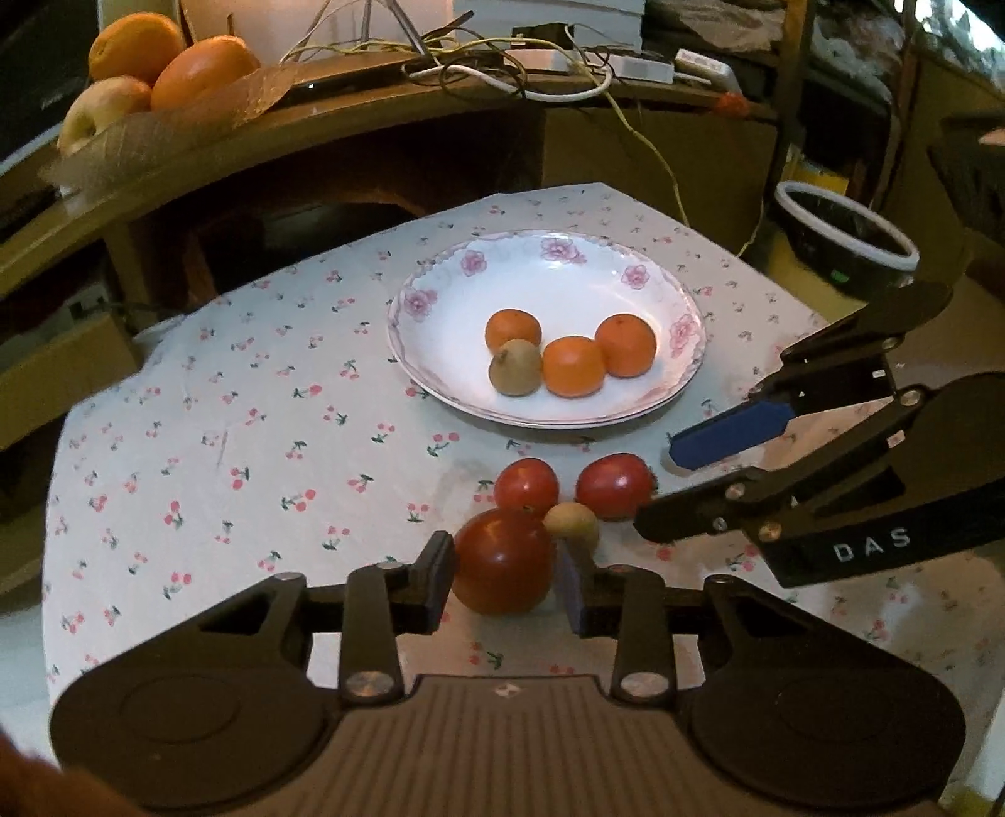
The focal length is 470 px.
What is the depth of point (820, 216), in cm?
60.7
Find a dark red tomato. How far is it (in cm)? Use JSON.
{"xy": [504, 548], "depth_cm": 15.5}
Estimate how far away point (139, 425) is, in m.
0.239
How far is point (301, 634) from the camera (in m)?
0.078
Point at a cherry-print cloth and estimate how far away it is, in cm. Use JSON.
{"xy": [274, 438], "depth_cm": 23.6}
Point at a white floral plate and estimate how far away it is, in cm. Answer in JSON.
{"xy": [570, 279], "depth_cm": 31.0}
